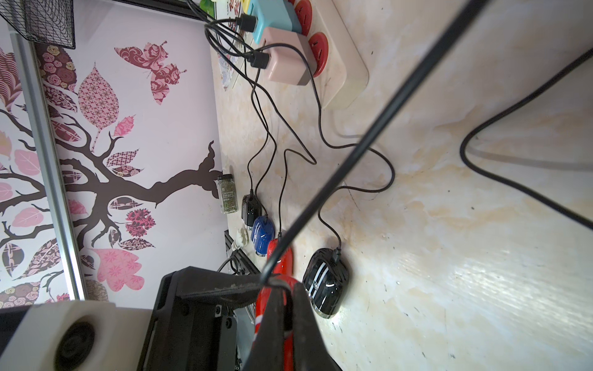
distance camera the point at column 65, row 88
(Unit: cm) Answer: 57.0 cm
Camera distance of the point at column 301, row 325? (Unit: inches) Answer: 2.8 in
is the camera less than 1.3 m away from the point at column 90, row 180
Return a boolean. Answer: true
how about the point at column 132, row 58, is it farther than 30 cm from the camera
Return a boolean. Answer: true
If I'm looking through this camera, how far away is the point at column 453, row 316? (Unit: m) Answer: 0.155 m
